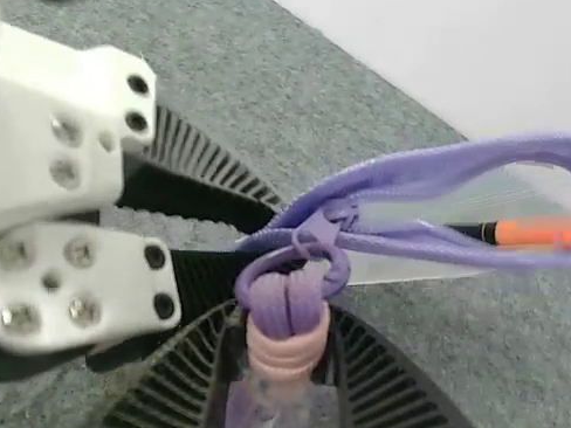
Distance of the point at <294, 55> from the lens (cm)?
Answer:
Its depth is about 46.8 cm.
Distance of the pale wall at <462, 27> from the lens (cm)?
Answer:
Its depth is about 44.7 cm.
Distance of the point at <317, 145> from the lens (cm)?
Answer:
Its depth is about 41.3 cm.
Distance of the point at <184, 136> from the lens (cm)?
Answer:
Its depth is about 14.9 cm.
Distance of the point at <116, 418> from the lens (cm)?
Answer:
Its depth is about 8.6 cm.
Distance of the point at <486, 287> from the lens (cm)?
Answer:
Its depth is about 38.1 cm.
